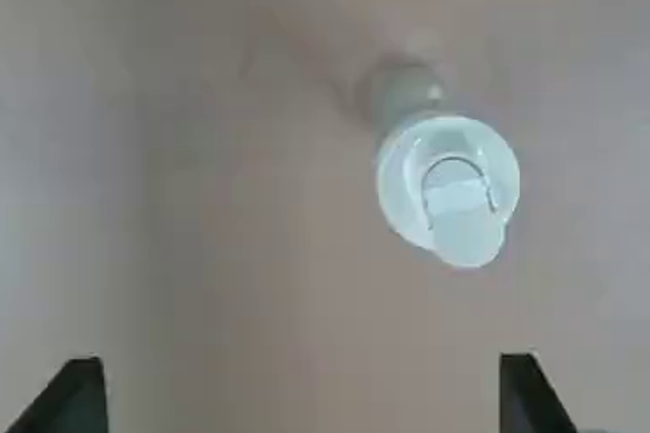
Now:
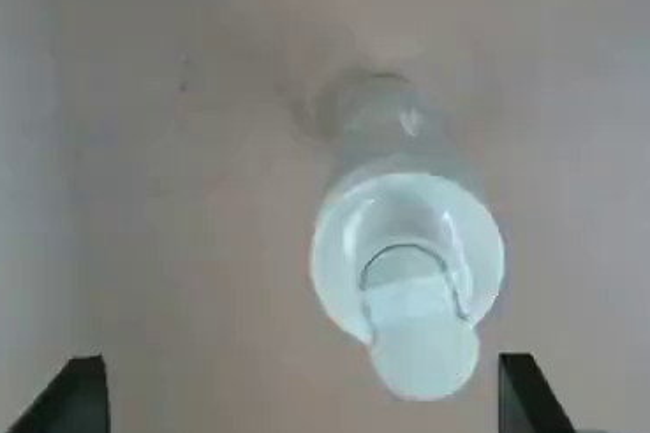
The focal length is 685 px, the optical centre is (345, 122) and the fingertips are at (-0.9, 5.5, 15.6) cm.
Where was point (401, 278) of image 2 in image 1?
[450, 182]
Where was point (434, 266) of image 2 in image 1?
[473, 173]
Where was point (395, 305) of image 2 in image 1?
[446, 200]
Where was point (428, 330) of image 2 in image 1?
[470, 220]
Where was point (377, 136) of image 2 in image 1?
[415, 105]
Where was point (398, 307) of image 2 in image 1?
[449, 201]
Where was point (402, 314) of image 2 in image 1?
[452, 207]
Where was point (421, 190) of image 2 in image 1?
[459, 129]
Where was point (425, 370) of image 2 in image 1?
[468, 246]
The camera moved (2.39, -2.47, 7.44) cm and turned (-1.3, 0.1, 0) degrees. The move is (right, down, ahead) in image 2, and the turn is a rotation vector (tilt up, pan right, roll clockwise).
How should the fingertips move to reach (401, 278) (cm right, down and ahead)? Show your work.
Same point in image 1: (450, 182)
Lens distortion: small
Corrected for the turn = (450, 182) rotated by (1.3, -0.1, 0) degrees = (449, 166)
Disparity in y = 166 - 278 = -112 px
Pixels from centre = 166 - 122 = 44 px
Depth = (focal length * move down - pixels from centre * move ahead) / disparity = (685 * (-2.47) - 44 * 7.44) / (-112) = (-1691.95 - 327.36) / (-112) = -2019.31 / (-112) = 18.0 cm
Right of the camera = (x - centre x) * depth / focal length = (401 - 345) * 18.0 / 685 = 1.5 cm
Down from the camera = (y - centre y) * depth / focal length = (278 - 122) * 18.0 / 685 = 4.1 cm
Offset = (right, down, depth) - fingertips = (1.5, 4.1, 18.0) - (-0.9, 5.5, 15.6) = (2.4, -1.4, 2.4) cm
Would closing now pinch that exact spot? no
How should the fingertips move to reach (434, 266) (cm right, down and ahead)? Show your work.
Same point in image 1: (473, 173)
Lens distortion: small
Corrected for the turn = (473, 173) rotated by (1.3, -0.1, 0) degrees = (472, 157)
Disparity in y = 157 - 266 = -109 px
Pixels from centre = 157 - 122 = 35 px
Depth = (focal length * move down - pixels from centre * move ahead) / disparity = (685 * (-2.47) - 35 * 7.44) / (-109) = (-1691.95 - 260.4) / (-109) = -1952.35 / (-109) = 17.9 cm
Right of the camera = (x - centre x) * depth / focal length = (434 - 345) * 17.9 / 685 = 2.3 cm
Down from the camera = (y - centre y) * depth / focal length = (266 - 122) * 17.9 / 685 = 3.8 cm
Offset = (right, down, depth) - fingertips = (2.3, 3.8, 17.9) - (-0.9, 5.5, 15.6) = (3.2, -1.7, 2.3) cm
Would closing now pinch that exact spot? no
